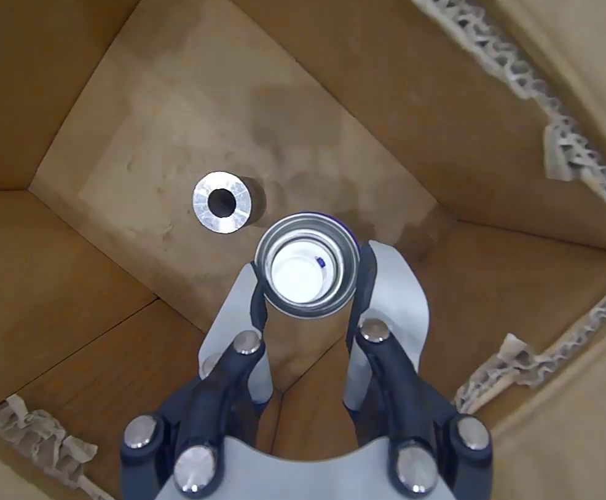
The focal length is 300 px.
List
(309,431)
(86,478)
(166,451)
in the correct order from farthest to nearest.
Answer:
(309,431) → (86,478) → (166,451)

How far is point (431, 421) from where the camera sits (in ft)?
0.212

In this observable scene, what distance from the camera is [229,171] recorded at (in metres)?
0.235

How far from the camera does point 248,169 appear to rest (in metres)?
0.234

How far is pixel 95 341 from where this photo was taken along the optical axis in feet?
0.646

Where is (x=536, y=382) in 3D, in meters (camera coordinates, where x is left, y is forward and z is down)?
(-0.084, 0.098, 0.048)

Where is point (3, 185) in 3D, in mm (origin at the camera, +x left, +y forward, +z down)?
(230, 223, -49)

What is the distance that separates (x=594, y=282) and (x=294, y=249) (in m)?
0.112

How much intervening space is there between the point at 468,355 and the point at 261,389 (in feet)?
0.314

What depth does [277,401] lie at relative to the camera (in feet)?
0.874

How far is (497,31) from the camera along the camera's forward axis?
7.1cm

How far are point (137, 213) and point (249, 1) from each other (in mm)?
176

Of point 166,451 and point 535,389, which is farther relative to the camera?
point 535,389

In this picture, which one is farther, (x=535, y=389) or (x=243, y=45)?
(x=243, y=45)

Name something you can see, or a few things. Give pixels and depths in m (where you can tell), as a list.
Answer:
- spray can (307, 274): 0.105 m
- metal ring (221, 210)

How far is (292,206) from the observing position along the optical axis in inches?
9.42

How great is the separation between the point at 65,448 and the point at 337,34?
234 millimetres

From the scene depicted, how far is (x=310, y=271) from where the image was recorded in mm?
105
